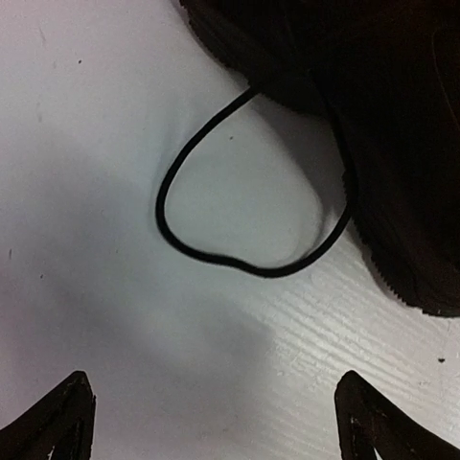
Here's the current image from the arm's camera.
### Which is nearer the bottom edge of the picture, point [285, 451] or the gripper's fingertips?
Point [285, 451].

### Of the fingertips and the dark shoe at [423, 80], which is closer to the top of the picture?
The dark shoe at [423, 80].

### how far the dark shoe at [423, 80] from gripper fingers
11.6 cm.

